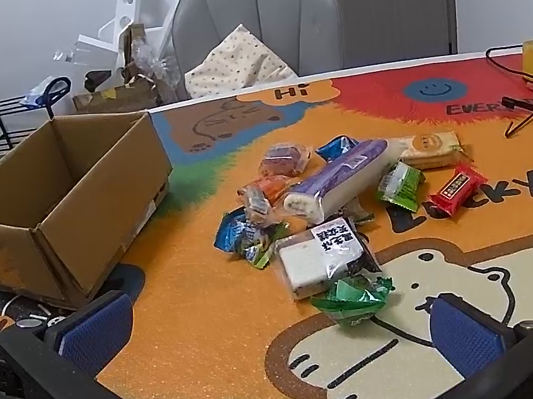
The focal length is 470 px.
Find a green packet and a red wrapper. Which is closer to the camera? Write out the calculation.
Green packet: pixel (353, 299), depth ≈ 31.0 cm
Red wrapper: pixel (465, 183), depth ≈ 42.4 cm
Depths: 31.0 < 42.4
Answer: green packet
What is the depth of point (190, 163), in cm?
59.5
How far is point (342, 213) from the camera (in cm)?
42.1
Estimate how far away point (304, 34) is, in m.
1.238
